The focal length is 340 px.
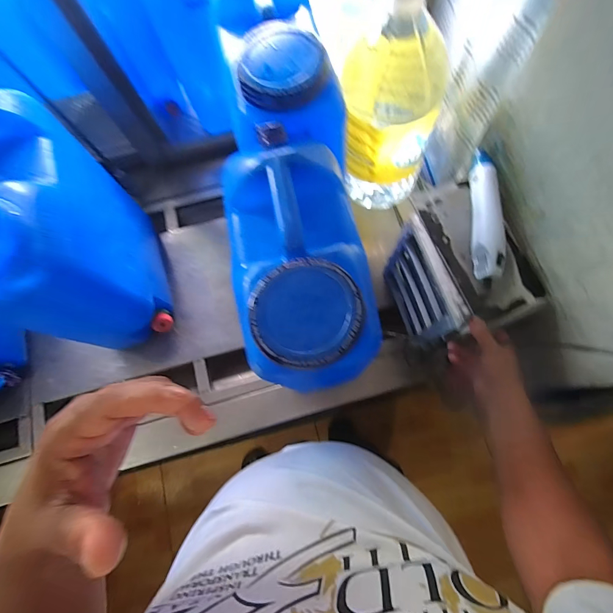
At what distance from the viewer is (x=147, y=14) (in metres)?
0.730

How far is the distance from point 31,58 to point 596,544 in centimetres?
120.5

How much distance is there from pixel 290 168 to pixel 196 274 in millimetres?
524

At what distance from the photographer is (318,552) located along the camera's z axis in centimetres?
28.6

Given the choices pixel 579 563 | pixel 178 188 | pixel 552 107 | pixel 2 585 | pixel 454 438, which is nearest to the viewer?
pixel 2 585

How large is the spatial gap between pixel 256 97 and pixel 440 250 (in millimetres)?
355

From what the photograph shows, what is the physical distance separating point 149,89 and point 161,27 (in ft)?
0.485

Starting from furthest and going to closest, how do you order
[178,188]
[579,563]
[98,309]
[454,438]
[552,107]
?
[454,438] > [178,188] > [98,309] > [552,107] > [579,563]

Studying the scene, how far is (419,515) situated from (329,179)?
419 mm

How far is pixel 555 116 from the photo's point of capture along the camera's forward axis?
42.5 centimetres

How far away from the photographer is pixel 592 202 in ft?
1.351

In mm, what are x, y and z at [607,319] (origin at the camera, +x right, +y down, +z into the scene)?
(400, 17, 436)

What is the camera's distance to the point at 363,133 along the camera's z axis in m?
0.647

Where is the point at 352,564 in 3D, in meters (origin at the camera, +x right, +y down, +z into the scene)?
(0.037, 0.209, 0.273)

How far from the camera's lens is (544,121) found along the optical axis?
0.443 metres

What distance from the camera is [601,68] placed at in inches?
13.74

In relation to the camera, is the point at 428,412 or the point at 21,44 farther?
the point at 428,412

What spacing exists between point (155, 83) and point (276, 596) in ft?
3.392

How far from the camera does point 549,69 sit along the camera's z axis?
16.49 inches

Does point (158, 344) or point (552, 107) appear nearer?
point (552, 107)

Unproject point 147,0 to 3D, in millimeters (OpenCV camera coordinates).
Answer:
(-316, -610, 712)

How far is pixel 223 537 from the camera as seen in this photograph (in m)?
0.324

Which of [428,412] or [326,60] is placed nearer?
[326,60]
